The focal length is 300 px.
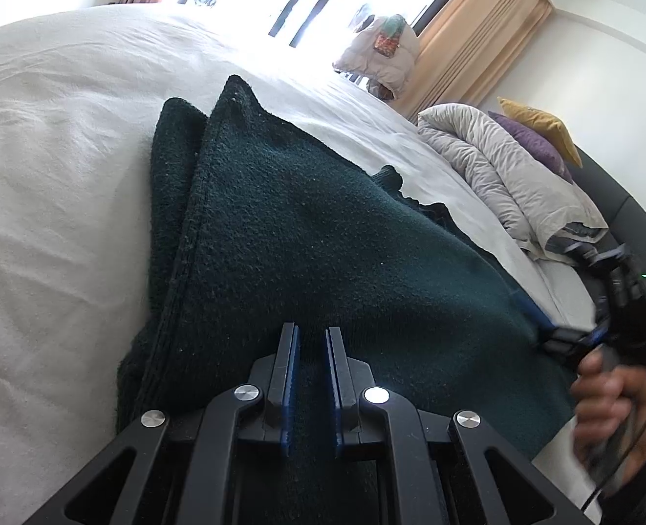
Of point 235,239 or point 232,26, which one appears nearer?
point 235,239

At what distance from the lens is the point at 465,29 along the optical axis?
1.723 meters

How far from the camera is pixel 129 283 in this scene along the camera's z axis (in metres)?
0.094

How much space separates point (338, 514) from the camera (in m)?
0.083

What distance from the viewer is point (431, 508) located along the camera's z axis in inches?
1.56

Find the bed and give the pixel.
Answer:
(24,187)

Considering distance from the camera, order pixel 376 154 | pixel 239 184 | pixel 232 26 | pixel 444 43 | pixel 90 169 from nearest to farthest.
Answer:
pixel 90 169
pixel 239 184
pixel 376 154
pixel 232 26
pixel 444 43

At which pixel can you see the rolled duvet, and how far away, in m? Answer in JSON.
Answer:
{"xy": [512, 173], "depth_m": 1.013}

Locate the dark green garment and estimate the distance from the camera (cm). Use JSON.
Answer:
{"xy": [317, 247], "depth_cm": 15.7}

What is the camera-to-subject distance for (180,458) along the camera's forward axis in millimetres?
57

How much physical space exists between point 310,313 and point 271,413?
0.064 m

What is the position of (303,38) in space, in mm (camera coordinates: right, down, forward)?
(-132, -1739, 1897)

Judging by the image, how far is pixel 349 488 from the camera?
90 millimetres

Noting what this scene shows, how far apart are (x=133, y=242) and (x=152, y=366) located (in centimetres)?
5.1

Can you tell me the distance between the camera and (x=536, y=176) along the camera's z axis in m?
0.941

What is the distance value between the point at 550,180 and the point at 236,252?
4.169 feet

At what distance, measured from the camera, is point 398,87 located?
1.909 m

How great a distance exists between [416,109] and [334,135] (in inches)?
88.31

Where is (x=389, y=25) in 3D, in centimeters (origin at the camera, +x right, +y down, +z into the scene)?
(47.2, -161.9, 158.5)

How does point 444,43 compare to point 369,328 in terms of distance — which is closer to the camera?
point 369,328
